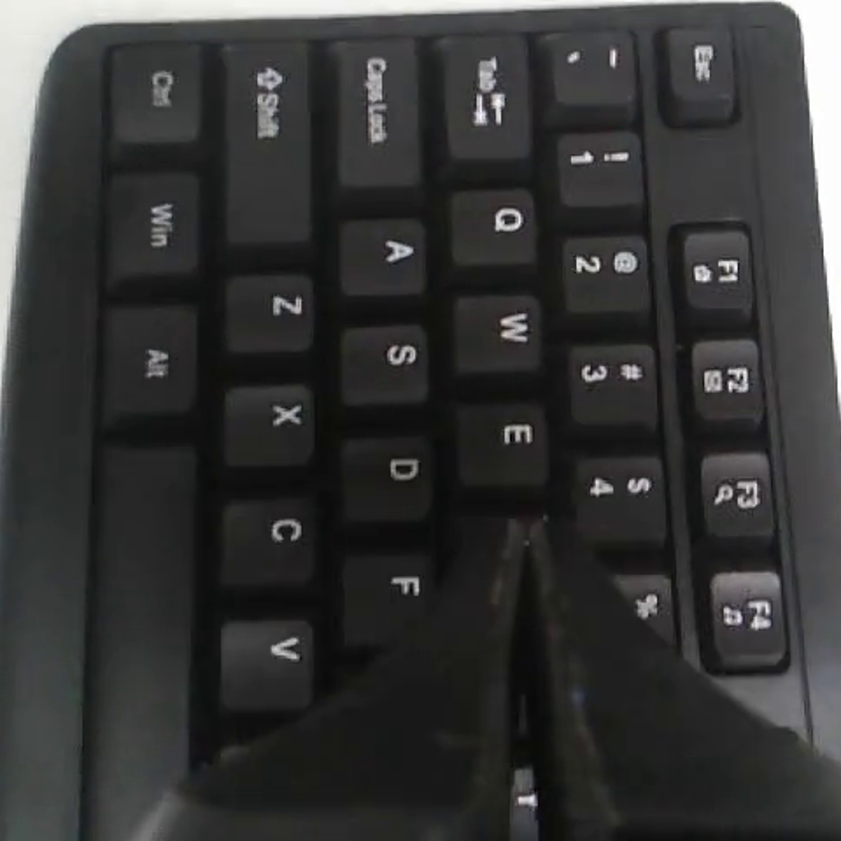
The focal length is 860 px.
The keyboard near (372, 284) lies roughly 63 millimeters from the fingertips.
